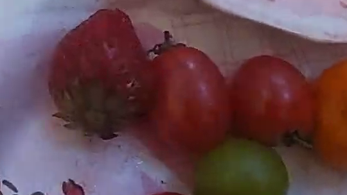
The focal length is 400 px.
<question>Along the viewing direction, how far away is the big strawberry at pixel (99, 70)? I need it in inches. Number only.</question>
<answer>4.4</answer>
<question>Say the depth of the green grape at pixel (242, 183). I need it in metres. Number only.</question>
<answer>0.121</answer>
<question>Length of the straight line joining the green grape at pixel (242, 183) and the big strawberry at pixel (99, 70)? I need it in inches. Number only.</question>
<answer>2.2</answer>
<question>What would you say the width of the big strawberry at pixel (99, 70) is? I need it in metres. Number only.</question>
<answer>0.033</answer>
